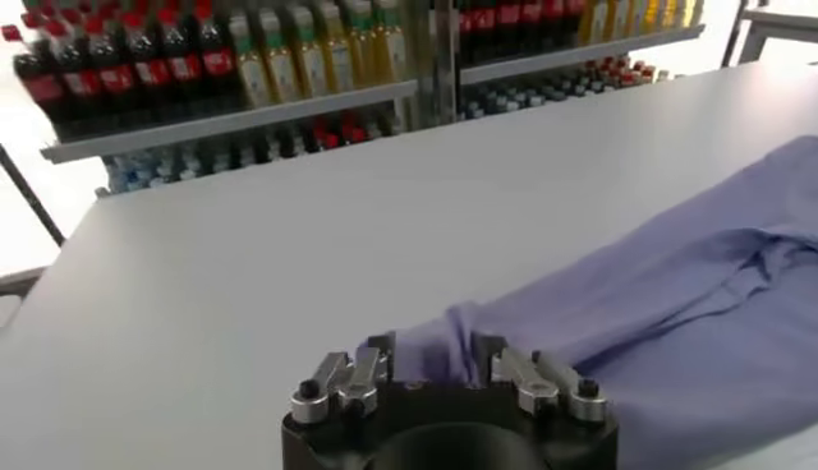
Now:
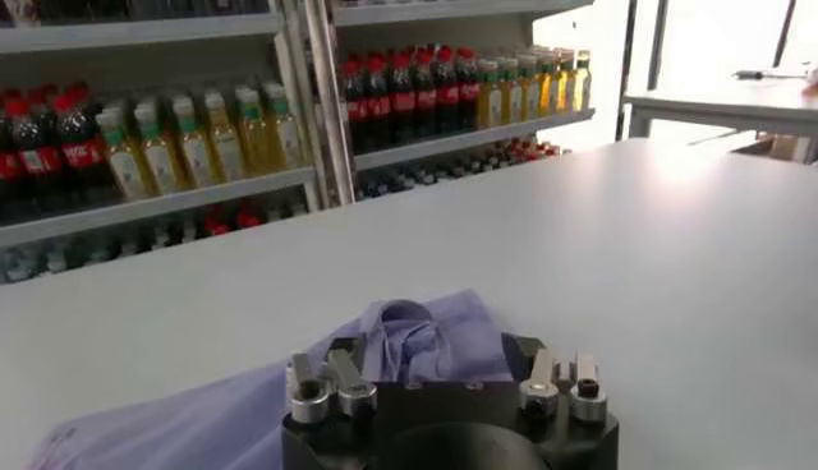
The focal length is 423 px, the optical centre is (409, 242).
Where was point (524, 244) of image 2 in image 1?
[668, 160]
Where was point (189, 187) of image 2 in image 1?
[305, 96]
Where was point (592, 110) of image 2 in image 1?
[701, 27]
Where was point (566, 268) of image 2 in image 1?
[714, 182]
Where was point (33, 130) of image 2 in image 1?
[180, 38]
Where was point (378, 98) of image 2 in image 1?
[484, 10]
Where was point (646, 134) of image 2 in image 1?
[757, 57]
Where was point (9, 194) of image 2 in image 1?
[161, 98]
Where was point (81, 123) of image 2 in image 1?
[217, 31]
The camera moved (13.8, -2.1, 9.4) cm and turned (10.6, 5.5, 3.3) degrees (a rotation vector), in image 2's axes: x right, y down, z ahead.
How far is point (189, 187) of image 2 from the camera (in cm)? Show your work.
Same point in image 1: (305, 96)
Lens distortion: small
Without the rotation = (305, 96) rotated by (-10.6, -5.5, -3.3) degrees = (260, 184)
Shift in x = 260 − 189 = 71 px
Pixels from centre = 260 − 409 = -149 px
Depth = (focal length × move right − pixels from centre × move ahead) / shift = (423 × 13.8 − (-149) × 9.4) / 71 = (5837.4 − (-1400.6)) / 71 = 7238 / 71 = 101.9 cm
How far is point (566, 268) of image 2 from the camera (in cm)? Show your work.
Same point in image 1: (714, 182)
Lens distortion: small
Without the rotation = (714, 182) rotated by (-10.6, -5.5, -3.3) degrees = (652, 247)
Shift in x = 652 − 566 = 86 px
Pixels from centre = 652 − 409 = 243 px
Depth = (focal length × move right − pixels from centre × move ahead) / shift = (423 × 13.8 − 243 × 9.4) / 86 = (5837.4 − 2284.2) / 86 = 3553.2 / 86 = 41.3 cm
